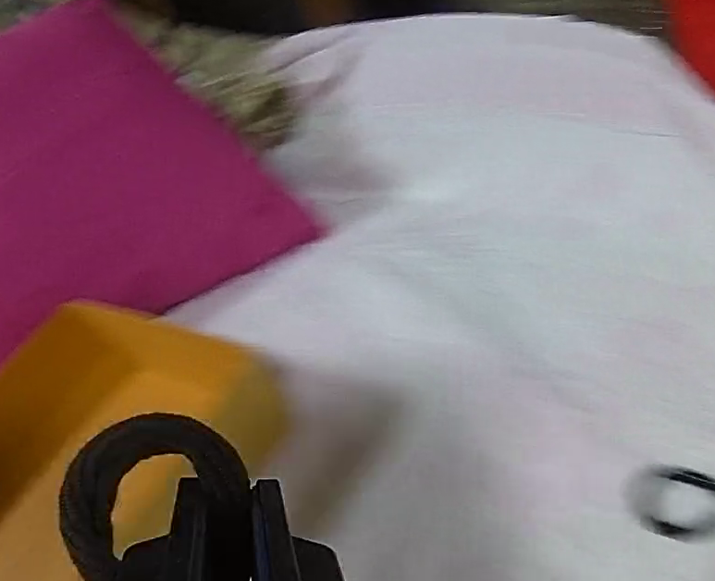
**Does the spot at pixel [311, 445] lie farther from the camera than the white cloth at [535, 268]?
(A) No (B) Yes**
(A)

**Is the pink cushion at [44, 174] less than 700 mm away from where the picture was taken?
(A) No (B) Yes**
(B)

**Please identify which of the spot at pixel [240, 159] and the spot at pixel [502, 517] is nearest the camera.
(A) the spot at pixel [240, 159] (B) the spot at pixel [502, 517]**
(B)

